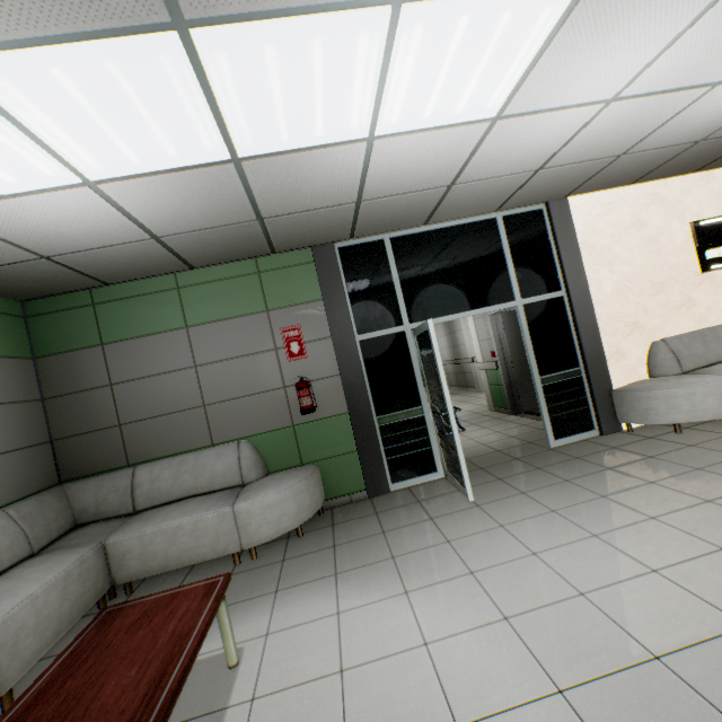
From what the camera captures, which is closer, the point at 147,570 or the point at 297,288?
the point at 147,570

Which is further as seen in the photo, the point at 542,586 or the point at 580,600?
the point at 542,586

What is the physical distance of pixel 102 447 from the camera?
432 centimetres

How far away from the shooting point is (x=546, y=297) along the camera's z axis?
498 cm

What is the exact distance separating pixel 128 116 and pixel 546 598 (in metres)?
3.74

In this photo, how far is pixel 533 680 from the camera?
173 centimetres

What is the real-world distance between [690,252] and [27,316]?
8805 millimetres

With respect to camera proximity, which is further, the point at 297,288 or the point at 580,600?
the point at 297,288

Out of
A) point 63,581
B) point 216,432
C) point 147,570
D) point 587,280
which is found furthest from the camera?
point 587,280

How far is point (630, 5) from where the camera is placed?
2.02m

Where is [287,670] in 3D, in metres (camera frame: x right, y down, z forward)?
(-0.44, 1.83, 2.13)

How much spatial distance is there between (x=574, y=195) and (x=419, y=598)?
5.30 m

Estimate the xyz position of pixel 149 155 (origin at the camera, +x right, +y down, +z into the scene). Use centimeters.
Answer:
(-137, -133, 234)

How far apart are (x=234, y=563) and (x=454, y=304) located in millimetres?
3980

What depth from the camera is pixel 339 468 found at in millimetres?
4598

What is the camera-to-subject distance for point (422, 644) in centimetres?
209

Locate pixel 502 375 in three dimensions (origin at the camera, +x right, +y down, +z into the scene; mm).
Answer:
(2869, 286, 7316)

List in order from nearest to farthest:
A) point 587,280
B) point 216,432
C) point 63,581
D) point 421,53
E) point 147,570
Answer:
1. point 421,53
2. point 63,581
3. point 147,570
4. point 216,432
5. point 587,280

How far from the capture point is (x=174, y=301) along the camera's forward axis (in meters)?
4.47

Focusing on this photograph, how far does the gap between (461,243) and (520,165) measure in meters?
1.32

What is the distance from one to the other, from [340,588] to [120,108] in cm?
344

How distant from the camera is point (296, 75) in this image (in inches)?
78.0

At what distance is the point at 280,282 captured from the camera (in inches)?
181
